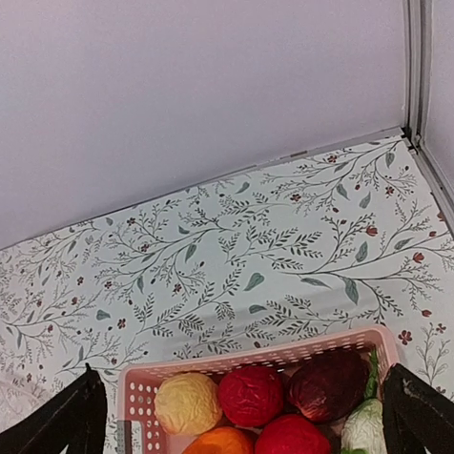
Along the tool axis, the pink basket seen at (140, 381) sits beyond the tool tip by 6.5 inches.
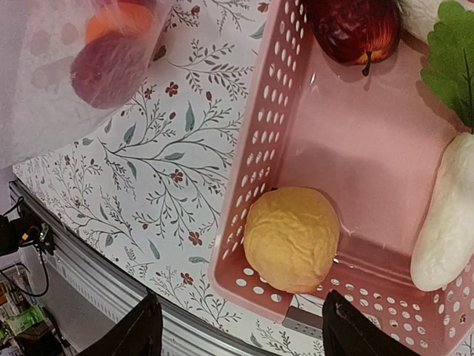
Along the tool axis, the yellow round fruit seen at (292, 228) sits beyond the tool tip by 2.5 inches.
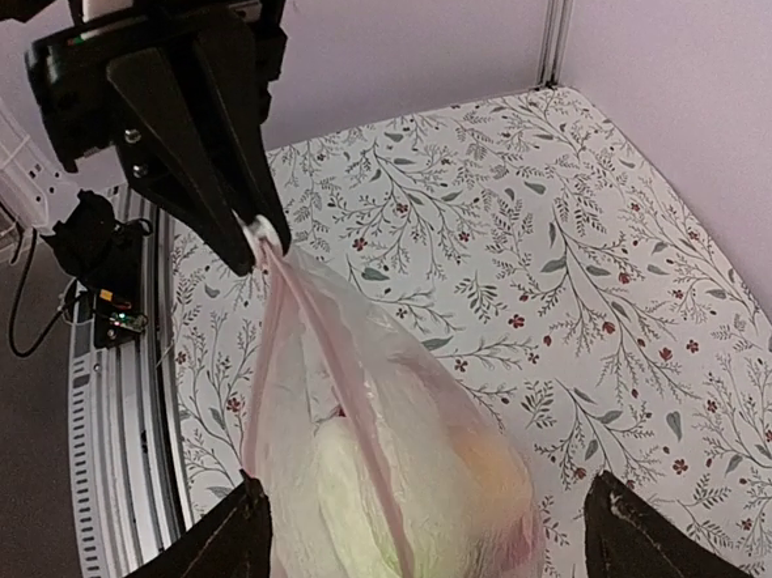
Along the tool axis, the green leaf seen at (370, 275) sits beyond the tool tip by 15.7 inches.
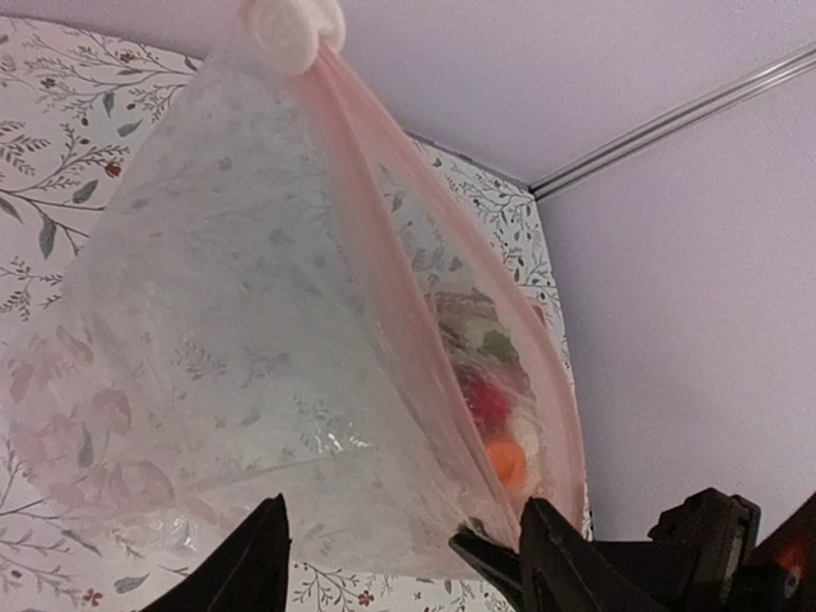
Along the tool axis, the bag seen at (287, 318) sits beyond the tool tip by 9.7 inches.
